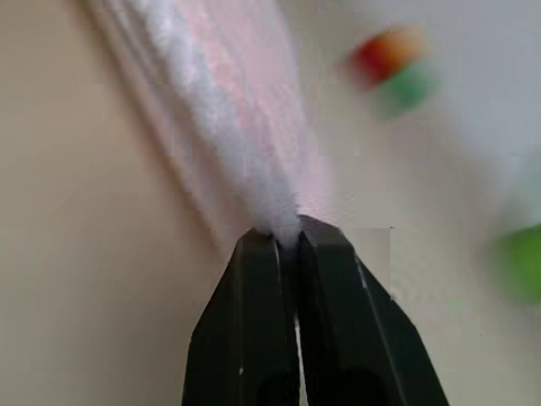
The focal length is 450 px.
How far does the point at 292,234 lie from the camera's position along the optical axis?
84 millimetres

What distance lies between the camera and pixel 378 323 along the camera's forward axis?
0.208 feet

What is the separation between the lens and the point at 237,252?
7.7 centimetres

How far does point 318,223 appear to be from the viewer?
8.6 cm

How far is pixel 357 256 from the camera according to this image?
75 mm

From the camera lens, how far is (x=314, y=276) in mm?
73

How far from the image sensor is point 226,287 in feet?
0.235

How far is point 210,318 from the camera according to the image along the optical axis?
2.61 inches

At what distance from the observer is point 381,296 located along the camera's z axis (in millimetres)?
70
